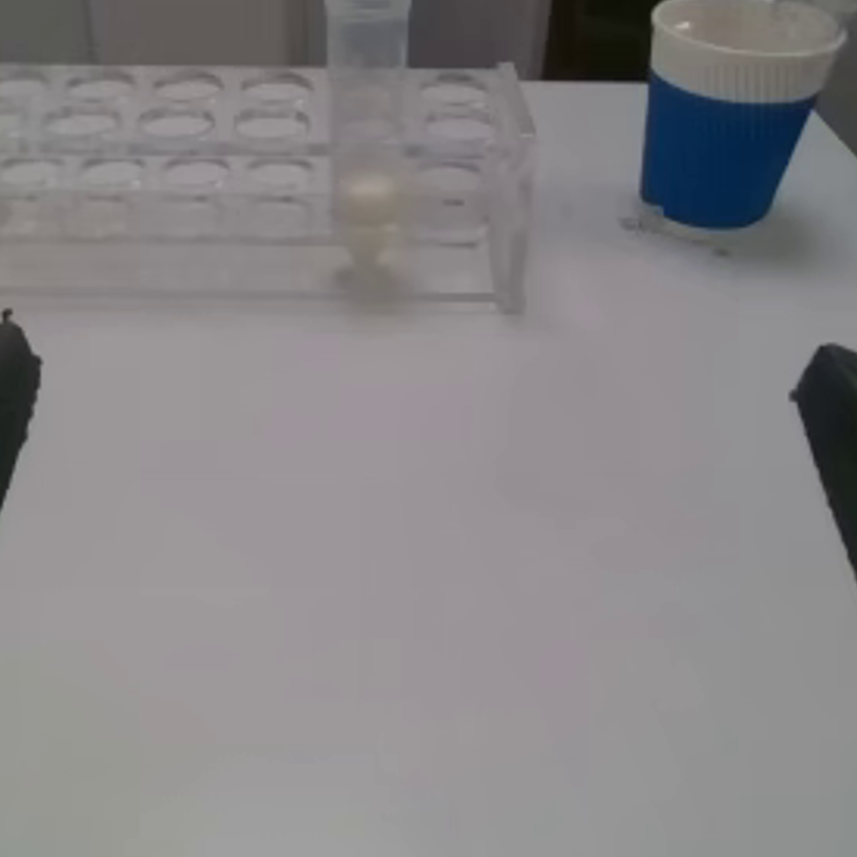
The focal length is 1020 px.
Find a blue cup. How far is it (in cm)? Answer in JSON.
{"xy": [746, 45], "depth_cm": 43.7}
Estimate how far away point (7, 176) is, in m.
0.411
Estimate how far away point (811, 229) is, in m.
0.468
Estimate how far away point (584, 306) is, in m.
0.416
